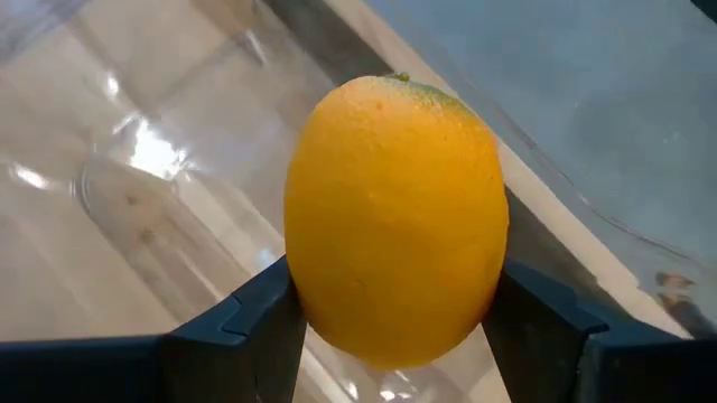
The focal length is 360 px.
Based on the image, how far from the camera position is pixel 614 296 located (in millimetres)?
196

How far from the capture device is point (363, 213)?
0.073 m

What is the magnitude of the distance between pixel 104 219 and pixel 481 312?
200mm

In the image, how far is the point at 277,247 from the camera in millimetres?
194

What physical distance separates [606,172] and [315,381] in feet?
0.644

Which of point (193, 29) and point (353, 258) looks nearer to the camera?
point (353, 258)

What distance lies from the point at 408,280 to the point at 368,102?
0.038m

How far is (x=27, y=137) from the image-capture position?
0.198m

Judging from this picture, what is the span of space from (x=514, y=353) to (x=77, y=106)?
0.801 ft

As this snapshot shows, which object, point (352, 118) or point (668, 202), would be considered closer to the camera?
point (352, 118)

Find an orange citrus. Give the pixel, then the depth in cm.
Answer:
(392, 218), 7.3 cm

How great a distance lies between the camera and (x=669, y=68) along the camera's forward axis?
0.213m

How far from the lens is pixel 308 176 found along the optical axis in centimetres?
7.7

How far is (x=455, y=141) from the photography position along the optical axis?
0.075 meters

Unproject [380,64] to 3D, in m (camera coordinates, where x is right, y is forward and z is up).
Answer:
(0.009, 0.207, 0.079)

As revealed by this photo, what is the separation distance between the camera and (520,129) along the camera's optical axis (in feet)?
0.678

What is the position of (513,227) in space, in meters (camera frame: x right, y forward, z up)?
(0.082, 0.201, -0.014)
